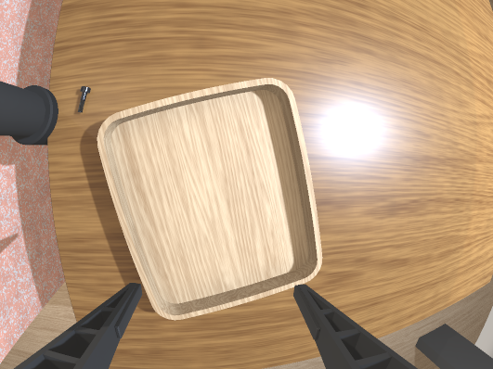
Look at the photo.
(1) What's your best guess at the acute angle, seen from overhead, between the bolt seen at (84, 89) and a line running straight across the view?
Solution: 76°
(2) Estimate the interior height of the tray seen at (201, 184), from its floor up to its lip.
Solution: 3.2 cm
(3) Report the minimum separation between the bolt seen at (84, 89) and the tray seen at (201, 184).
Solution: 4.9 cm
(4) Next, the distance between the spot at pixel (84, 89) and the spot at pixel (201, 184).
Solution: 21.4 cm
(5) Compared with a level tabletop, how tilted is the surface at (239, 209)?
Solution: 0°
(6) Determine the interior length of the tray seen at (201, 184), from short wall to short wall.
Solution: 28.2 cm
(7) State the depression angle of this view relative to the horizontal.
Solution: 75°
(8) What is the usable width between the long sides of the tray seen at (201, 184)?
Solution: 24.4 cm
